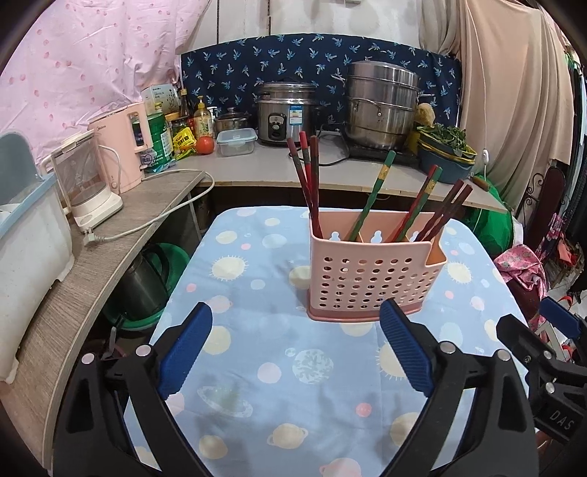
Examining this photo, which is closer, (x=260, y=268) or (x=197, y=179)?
(x=260, y=268)

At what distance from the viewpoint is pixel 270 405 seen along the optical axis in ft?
0.70

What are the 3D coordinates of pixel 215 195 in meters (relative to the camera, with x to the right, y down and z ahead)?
(-0.269, -0.146, 0.730)

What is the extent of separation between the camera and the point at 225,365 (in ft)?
0.82

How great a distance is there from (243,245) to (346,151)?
59.6 centimetres

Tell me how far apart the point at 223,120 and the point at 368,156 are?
0.66 metres

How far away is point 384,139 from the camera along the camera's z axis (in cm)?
69.4

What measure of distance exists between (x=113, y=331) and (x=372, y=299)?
0.55 metres

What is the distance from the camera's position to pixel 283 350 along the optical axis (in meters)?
0.27

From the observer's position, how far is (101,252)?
316 millimetres

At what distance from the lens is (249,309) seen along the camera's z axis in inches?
12.78

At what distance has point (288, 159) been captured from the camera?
728 mm

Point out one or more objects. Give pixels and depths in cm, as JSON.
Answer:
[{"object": "table", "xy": [256, 367], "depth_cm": 25.3}, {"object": "pink holder", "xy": [371, 273], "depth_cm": 24.7}]

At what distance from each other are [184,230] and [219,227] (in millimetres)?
269

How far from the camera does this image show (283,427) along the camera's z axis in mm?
189

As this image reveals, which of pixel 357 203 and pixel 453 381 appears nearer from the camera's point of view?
pixel 453 381

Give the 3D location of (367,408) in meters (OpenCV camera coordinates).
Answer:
(0.087, 0.204, 0.202)

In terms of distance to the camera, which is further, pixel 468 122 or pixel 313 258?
pixel 468 122
